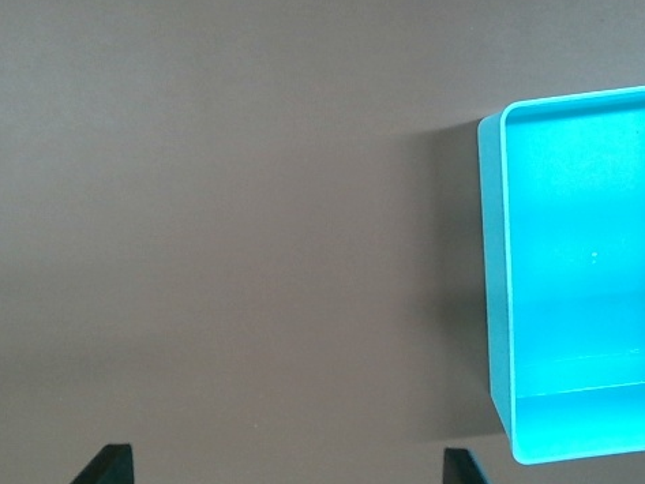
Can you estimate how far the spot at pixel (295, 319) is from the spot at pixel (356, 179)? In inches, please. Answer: 6.2in
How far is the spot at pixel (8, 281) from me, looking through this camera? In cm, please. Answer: 54.6cm
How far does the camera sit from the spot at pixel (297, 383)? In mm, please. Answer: 566mm
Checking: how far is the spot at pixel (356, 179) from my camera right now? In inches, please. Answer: 20.5in
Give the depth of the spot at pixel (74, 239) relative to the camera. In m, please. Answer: 0.536m
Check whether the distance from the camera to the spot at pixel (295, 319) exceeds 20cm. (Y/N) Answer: Y
